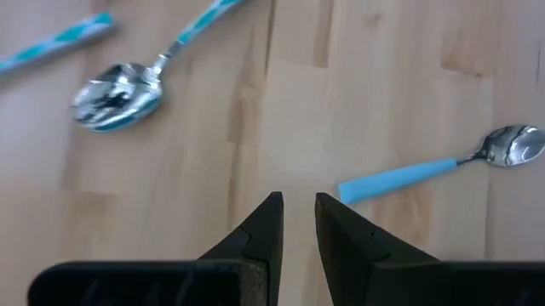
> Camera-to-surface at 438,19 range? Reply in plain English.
Close to 21.2 centimeters.
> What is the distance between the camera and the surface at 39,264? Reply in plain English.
18.2 centimeters or so.
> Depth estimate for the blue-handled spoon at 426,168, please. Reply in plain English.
19.5 centimeters or so.
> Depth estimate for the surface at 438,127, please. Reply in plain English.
It's roughly 20.5 centimeters from the lens.
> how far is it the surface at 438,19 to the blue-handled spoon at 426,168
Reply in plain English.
Best guess: 11.7 centimeters.
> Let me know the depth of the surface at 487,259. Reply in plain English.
Roughly 19.9 centimeters.
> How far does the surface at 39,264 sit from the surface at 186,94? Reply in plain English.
My estimate is 15.0 centimeters.
